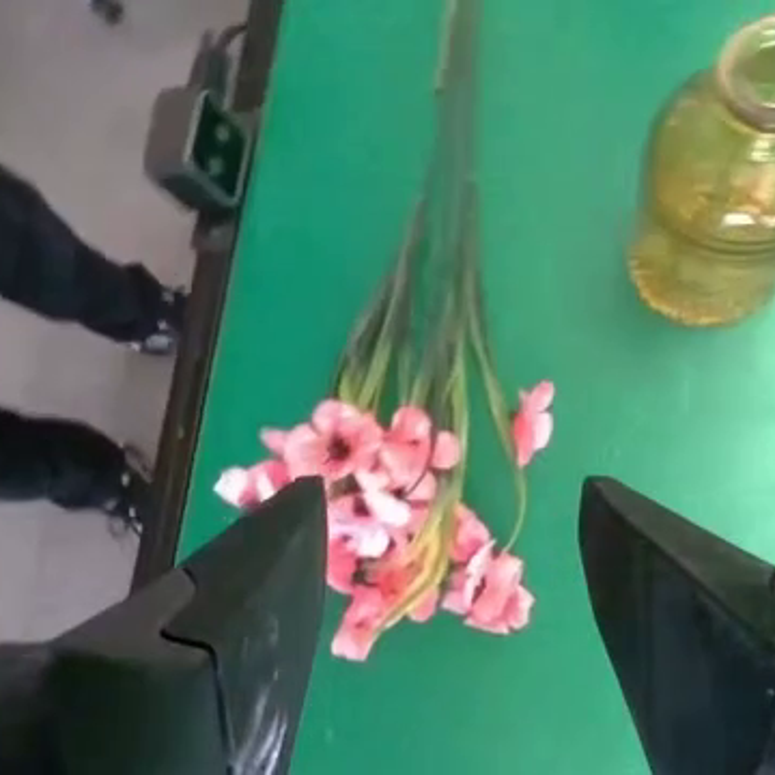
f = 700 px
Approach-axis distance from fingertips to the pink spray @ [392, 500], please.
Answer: Something like 12.9cm.
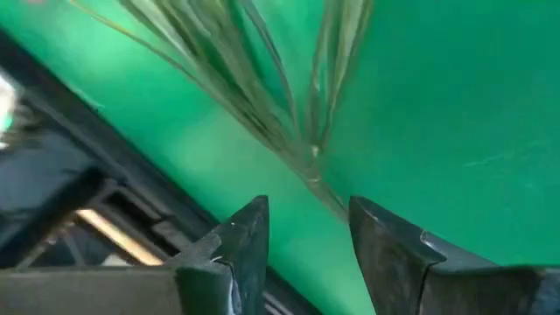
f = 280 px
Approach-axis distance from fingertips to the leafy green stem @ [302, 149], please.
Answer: Something like 3.6cm.
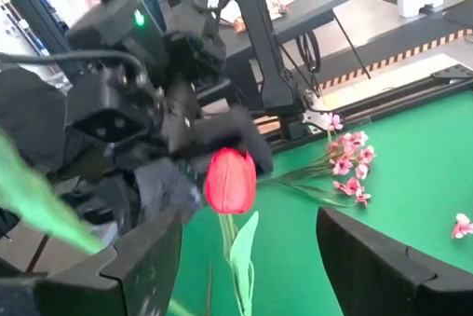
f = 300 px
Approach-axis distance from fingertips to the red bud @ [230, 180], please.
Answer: Something like 8.7cm.
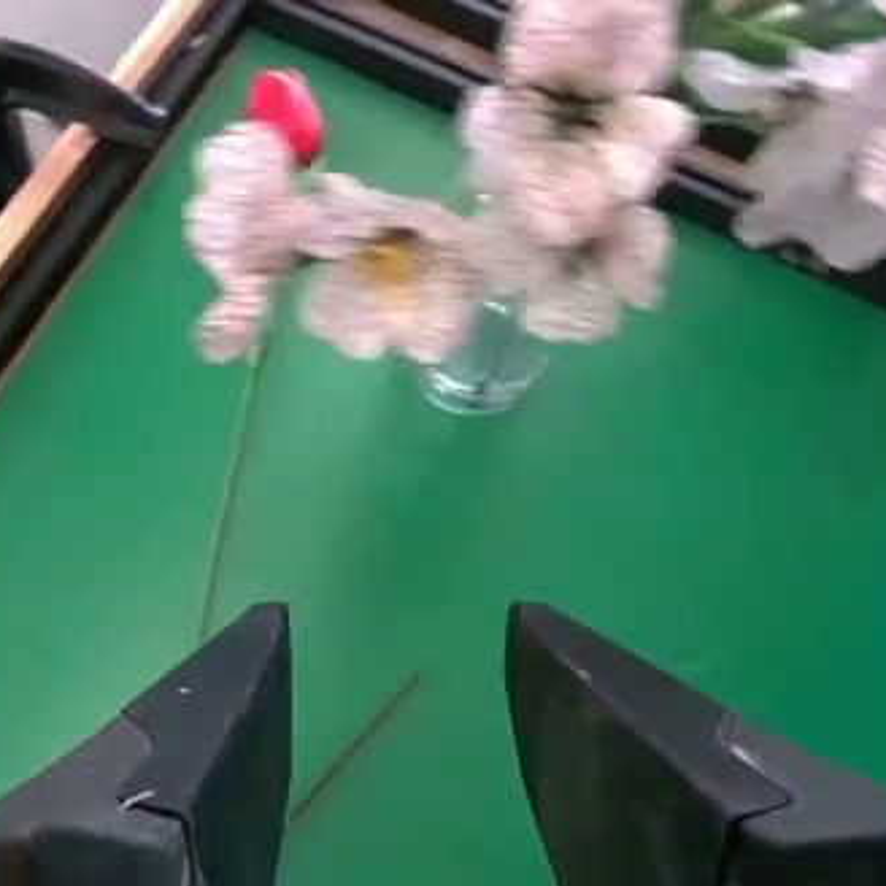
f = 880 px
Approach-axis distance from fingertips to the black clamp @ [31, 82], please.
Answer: Something like 32.6cm.
